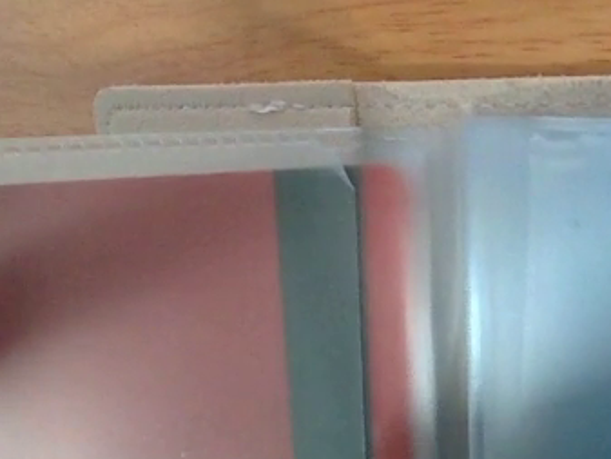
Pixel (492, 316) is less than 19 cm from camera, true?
yep
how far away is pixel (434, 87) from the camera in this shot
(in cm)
approx. 8.9 cm
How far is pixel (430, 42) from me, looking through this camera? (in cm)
approx. 8.9 cm
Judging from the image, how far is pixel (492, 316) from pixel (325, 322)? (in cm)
approx. 2.4 cm
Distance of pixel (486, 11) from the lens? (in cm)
approx. 8.3 cm
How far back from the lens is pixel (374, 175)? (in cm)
approx. 8.9 cm
